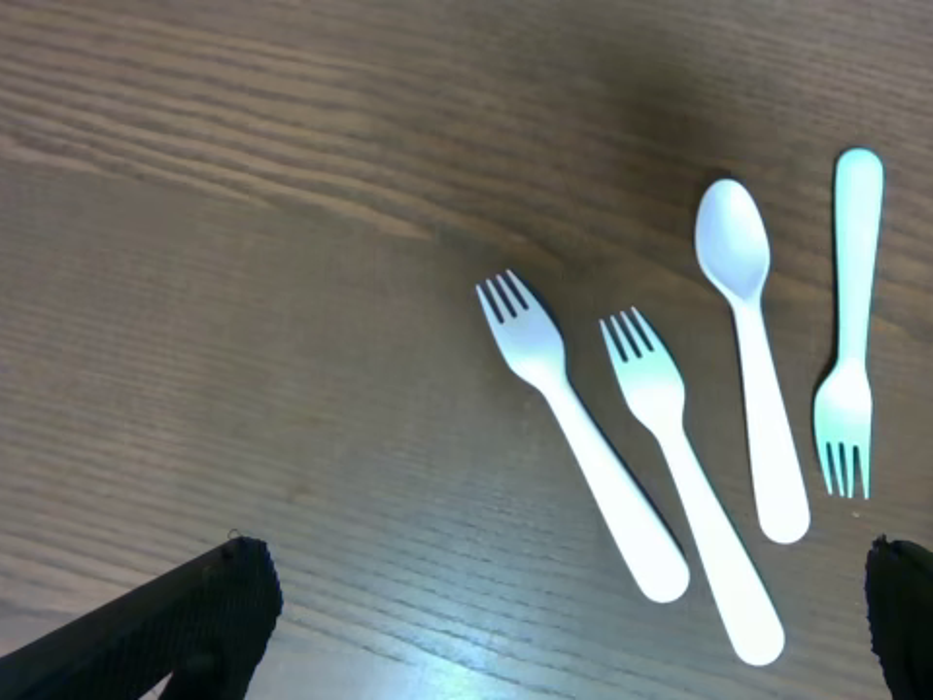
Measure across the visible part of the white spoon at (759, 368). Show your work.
Real size ≈ 16.1 cm
Edges: (718, 182), (797, 539)
Size in pixels = √((797 - 718)² + (539 - 182)²) = 366 px
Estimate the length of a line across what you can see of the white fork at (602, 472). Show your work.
Real size ≈ 16.0 cm
Edges: (494, 278), (673, 599)
Size in pixels = √((673 - 494)² + (599 - 278)²) = 368 px
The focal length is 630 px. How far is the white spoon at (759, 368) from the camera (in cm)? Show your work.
Distance from the camera = focal length · real size / size in pixels = 630 · 16.1 / 366 = 27.7 cm
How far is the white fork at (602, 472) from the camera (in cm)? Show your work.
Distance from the camera = focal length · real size / size in pixels = 630 · 16.0 / 368 = 27.4 cm
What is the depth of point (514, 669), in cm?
26.3
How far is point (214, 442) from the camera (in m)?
0.275
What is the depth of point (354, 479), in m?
0.273
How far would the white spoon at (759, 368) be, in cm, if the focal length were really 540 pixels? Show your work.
Distance from the camera = focal length · real size / size in pixels = 540 · 16.1 / 366 = 23.8 cm
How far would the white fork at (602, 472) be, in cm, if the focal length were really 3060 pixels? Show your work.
Distance from the camera = focal length · real size / size in pixels = 3060 · 16.0 / 368 = 133.0 cm
